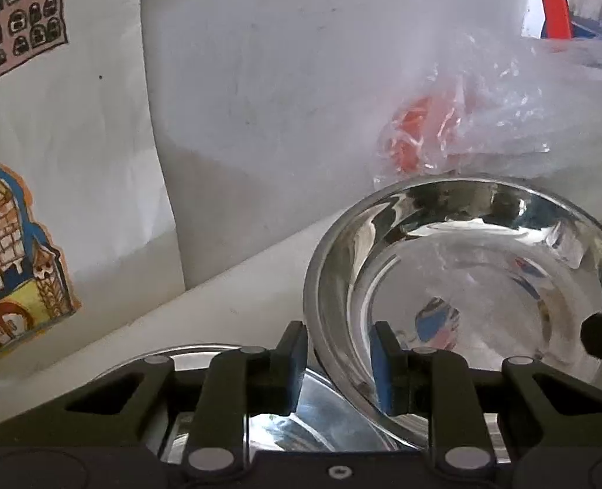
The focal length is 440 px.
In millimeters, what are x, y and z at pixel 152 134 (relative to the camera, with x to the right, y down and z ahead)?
(-67, -48, 183)

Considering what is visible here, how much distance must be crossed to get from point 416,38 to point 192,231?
0.596 ft

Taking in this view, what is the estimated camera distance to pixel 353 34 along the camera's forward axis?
0.220 meters

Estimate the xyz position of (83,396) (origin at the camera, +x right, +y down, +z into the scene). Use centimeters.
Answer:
(-4.6, 3.2, 8.0)

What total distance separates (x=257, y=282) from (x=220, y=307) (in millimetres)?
26

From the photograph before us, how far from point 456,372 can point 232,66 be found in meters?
0.163

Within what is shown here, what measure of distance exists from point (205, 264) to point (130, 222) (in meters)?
0.059

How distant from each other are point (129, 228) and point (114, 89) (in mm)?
66

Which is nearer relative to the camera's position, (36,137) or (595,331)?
(595,331)

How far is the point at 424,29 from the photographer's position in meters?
0.251

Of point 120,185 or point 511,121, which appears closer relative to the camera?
point 120,185

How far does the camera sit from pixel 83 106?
0.508 feet

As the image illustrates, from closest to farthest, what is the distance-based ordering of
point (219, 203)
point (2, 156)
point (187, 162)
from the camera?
point (2, 156)
point (187, 162)
point (219, 203)

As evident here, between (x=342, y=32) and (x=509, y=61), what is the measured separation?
9.4cm

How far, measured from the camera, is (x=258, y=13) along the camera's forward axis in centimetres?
18.0

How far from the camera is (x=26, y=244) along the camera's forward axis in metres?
0.165

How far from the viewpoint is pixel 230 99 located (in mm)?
198

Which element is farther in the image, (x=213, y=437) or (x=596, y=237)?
(x=596, y=237)

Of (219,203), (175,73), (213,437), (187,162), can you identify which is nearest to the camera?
(213,437)

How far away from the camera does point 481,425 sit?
6.6cm

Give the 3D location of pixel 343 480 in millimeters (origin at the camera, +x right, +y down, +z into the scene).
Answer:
(5, 34, 56)

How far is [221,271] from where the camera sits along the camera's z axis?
252mm

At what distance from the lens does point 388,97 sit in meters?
0.265
